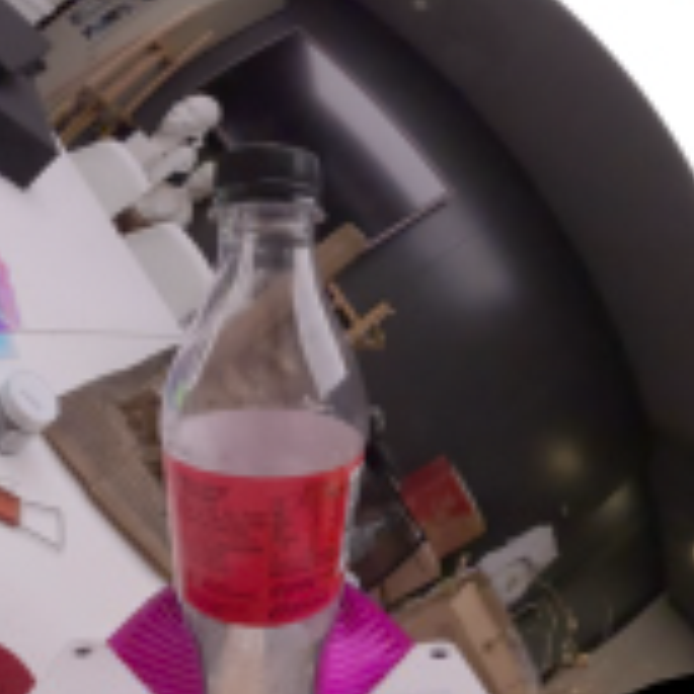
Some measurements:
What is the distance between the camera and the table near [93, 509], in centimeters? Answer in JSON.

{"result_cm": 36.7}

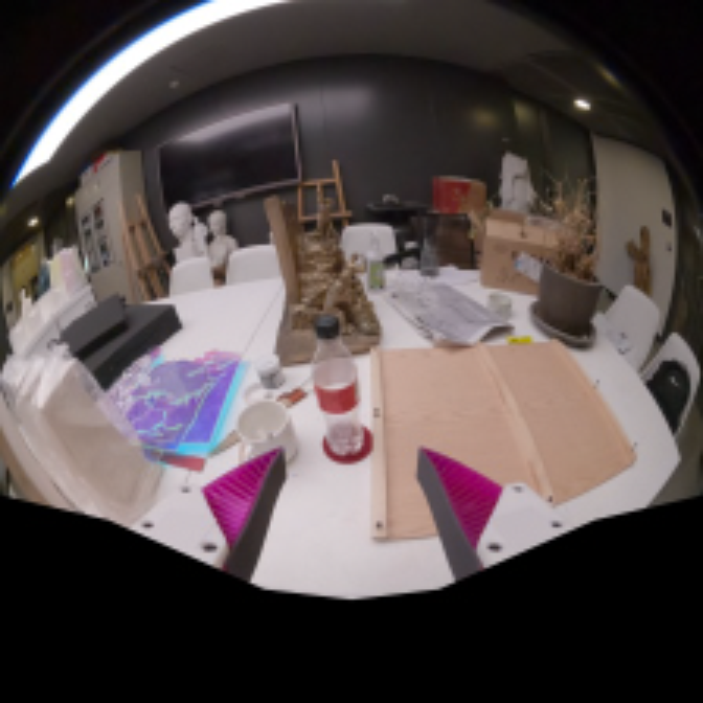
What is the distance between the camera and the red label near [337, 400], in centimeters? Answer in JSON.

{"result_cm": 35.8}

